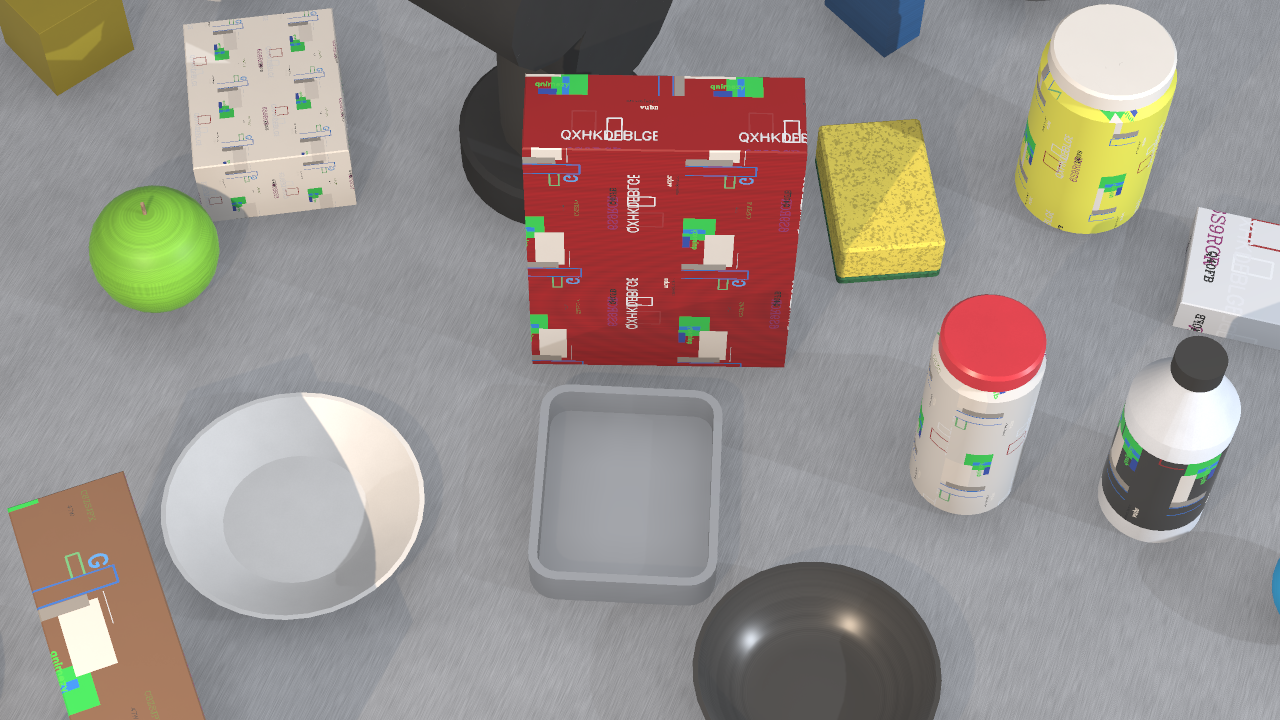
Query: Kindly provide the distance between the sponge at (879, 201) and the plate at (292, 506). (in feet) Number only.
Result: 1.4
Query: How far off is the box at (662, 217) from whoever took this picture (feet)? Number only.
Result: 4.6
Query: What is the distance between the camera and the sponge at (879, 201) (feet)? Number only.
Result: 5.1
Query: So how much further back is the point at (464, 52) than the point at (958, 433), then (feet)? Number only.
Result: 0.9
